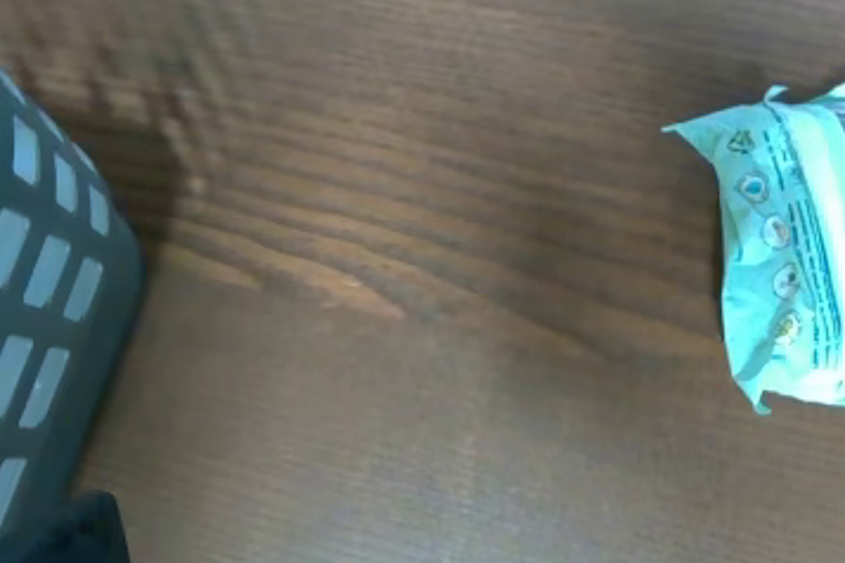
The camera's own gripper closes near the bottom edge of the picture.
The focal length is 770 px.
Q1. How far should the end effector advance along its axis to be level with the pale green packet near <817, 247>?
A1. Around 162 mm forward.

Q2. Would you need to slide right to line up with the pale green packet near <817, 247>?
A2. yes

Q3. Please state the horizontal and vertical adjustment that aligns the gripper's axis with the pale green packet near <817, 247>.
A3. You'd move 108 mm right and 35 mm down.

